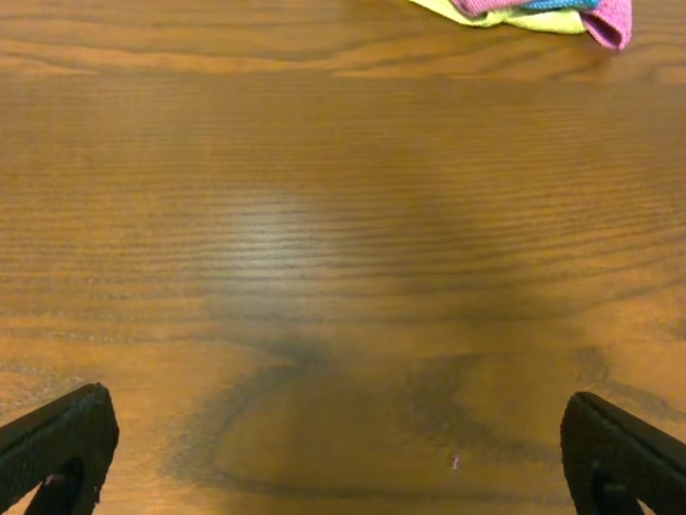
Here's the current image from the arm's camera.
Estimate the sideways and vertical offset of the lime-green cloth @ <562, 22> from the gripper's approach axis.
Right by 16 centimetres / up by 9 centimetres.
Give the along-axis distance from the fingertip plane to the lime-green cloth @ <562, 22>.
29 centimetres.
